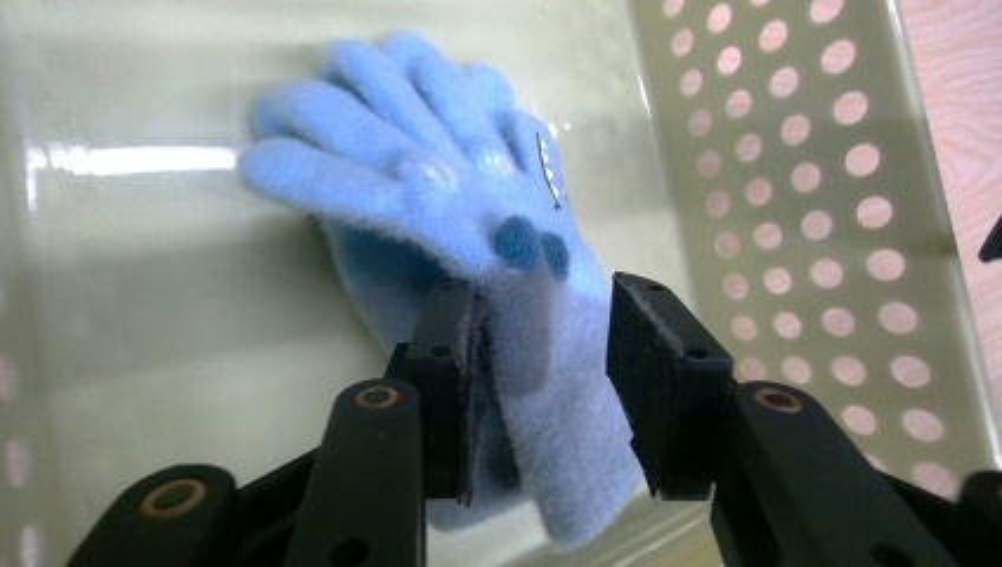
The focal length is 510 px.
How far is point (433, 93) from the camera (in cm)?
14.1
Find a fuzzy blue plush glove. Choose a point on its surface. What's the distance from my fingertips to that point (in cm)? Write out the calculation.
Where the fingertips would meet: at (544, 317), depth ≈ 11.4 cm
Fuzzy blue plush glove: at (402, 150), depth ≈ 11.4 cm
Forward = object depth − fingertip depth = 11.4 − 11.4 = 0.0 cm
Right of the fingertips ≈ -3.2 cm
Down from the fingertips ≈ -3.7 cm
Total distance = √(forward² + right² + down²) = √(0.0² + (-3.2)² + (-3.7)²) = 4.9 cm
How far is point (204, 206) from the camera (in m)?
0.13
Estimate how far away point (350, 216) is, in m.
0.10
